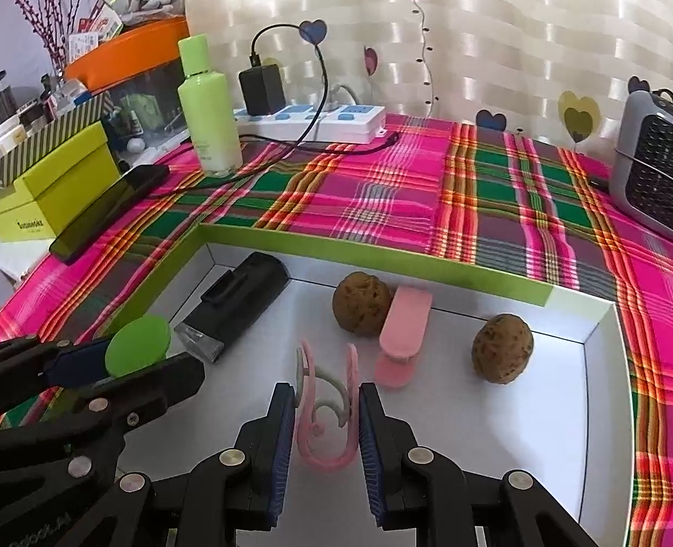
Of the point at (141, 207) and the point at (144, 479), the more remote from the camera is the point at (141, 207).
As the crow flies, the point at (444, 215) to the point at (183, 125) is 0.496 m.
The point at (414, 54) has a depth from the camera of 0.376 m.
